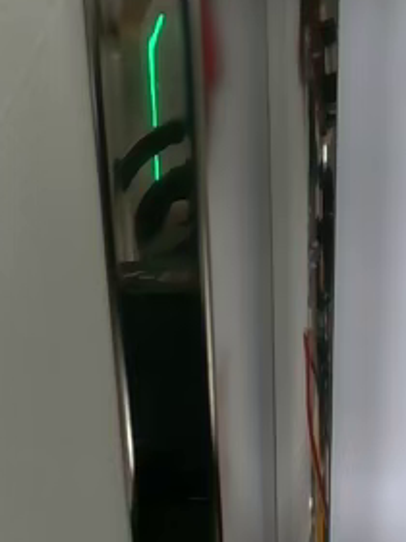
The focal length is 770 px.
Question: Along the viewing direction, how far away is the surface at (x=223, y=343), in centimeters? Roughly is fine. Number only.
Answer: 9

Question: Please report the distance between the lens and the surface at (x=298, y=467). (in centimeters) Roughly is fine. Number only.
Answer: 12

Question: quick q: the surface at (x=18, y=442) farther from cam than the surface at (x=215, y=384)? Yes or no?
Answer: yes

Question: Work out which of the surface at (x=39, y=415) and the surface at (x=389, y=37) is closer to the camera.
Answer: surface at (x=389, y=37)

Question: How far away does the surface at (x=171, y=413) sit from the point where this was shot, in centimeters? Roughly is fine. Number only.
Answer: 9

Question: I'm wondering how far the surface at (x=389, y=37) is from the surface at (x=18, y=442). (in centimeters) Roughly is fine. Number only.
Answer: 9

Question: Next, the distance between the surface at (x=39, y=415) and the surface at (x=298, y=467). (in centimeters) Roughly is fine. Number only.
Answer: 4

